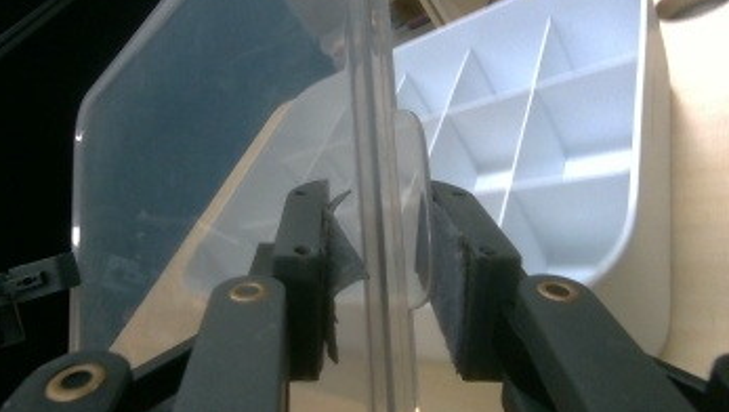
Q: Checking: how far is the spot at (461, 141) from my camera right now? Tell me briefly.
A: Around 0.329 m.
Q: What is the distance between the camera and the spot at (620, 291)? Tell me briefly.
A: 0.168 m or so.
Q: What's the camera-distance offset of the box located at (561, 114) beyond the spot at (688, 297)? Tell me briefly.
A: Just about 0.066 m.
Q: Which has the larger distance to the camera, the spot at (421, 7) or the spot at (318, 293)? Answer in a sentence.
A: It would be the spot at (421, 7).
Q: how far is the box located at (561, 114) from the spot at (318, 293) in real life
Tell me briefly.
A: Somewhere around 0.247 m.
Q: Calculate the distance from the spot at (461, 141) to the spot at (461, 284). Answer in a sentence.
A: That's roughly 0.260 m.
Q: what depth is the spot at (38, 400) at
Tell me briefly.
A: Estimated at 0.053 m.
Q: Work out how far the spot at (461, 284) is from the camera's viewpoint. Tell me briefly.
A: Estimated at 0.081 m.
